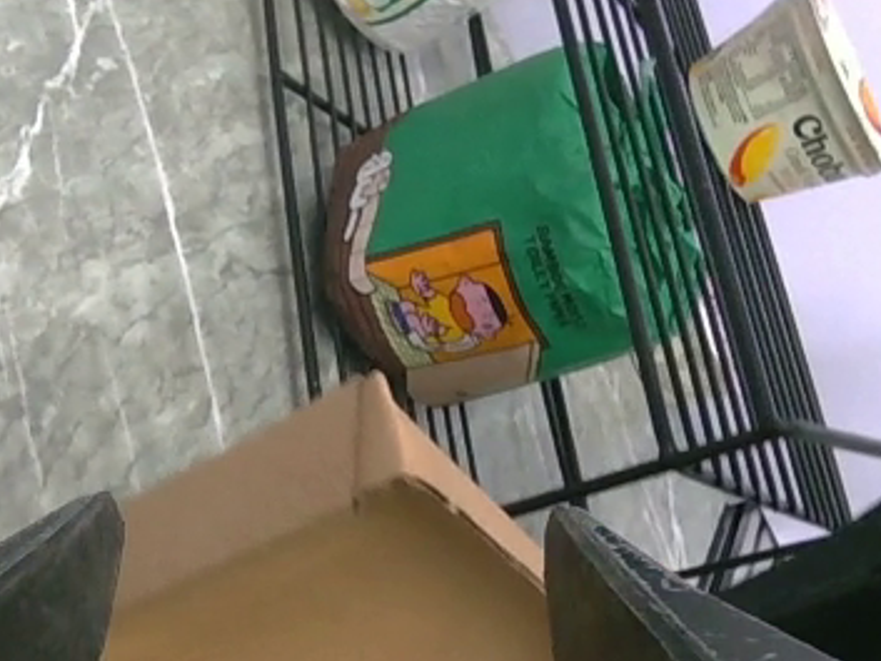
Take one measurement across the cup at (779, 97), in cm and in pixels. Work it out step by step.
Physical size ≈ 7.2 cm
Opposite edges: (747, 23), (819, 185)
Apparent size = √((819 - 747)² + (185 - 23)²) = 177 px
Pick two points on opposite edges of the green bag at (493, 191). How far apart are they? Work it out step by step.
Physical size ≈ 11.5 cm
Opposite edges: (466, 85), (542, 380)
Apparent size = √((542 - 466)² + (380 - 85)²) = 305 px
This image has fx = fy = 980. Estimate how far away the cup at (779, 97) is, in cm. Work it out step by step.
Distance from the camera = focal length × physical size / apparent size = 980 × 7.2 / 177 = 39.9 cm
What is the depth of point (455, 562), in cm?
17.9
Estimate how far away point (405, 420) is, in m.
0.17
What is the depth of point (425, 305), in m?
0.36
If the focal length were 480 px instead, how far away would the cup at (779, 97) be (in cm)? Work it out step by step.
Distance from the camera = focal length × physical size / apparent size = 480 × 7.2 / 177 = 19.5 cm
